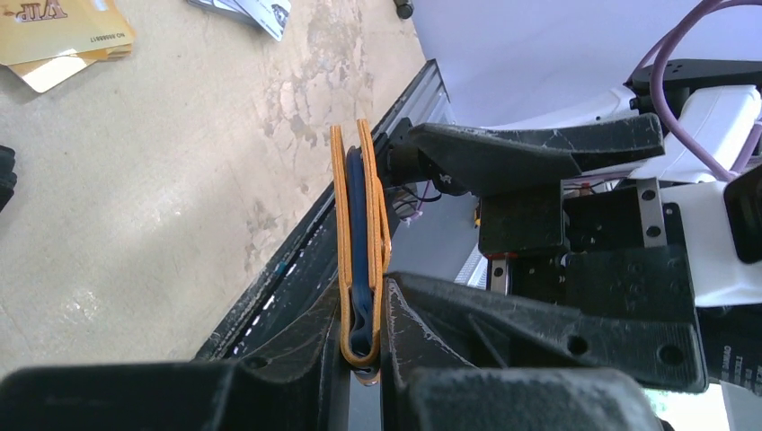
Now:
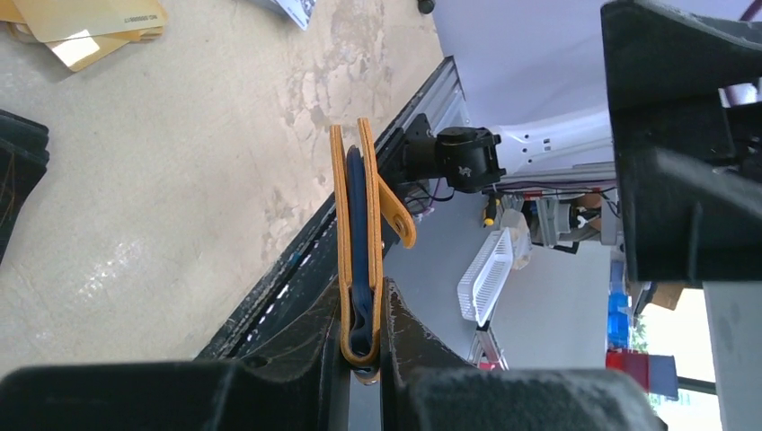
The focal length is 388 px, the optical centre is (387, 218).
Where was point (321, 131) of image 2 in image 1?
[302, 140]
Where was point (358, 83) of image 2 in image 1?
[339, 91]
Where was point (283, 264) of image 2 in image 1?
[269, 275]
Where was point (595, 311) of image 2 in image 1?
hidden
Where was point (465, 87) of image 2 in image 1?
[449, 89]
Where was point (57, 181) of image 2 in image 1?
[26, 203]
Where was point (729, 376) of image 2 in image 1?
hidden
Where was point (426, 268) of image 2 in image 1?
[417, 271]
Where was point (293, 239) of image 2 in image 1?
[277, 249]
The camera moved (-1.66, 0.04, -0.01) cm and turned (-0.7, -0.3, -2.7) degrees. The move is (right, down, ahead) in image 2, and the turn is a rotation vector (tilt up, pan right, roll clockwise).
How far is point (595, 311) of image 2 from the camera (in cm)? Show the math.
Same point in image 1: hidden, so can't triangulate
Estimated depth ≈ 270.5 cm
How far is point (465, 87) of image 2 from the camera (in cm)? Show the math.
Same point in image 1: (449, 89)
Lens distortion: small
With the camera's turn undone = (449, 89) rotated by (0.7, 0.3, 2.7) degrees = (457, 87)
Disparity in x = 457 - 465 = -8 px, too small to triangulate
Estimated depth ≈ 81.3 cm
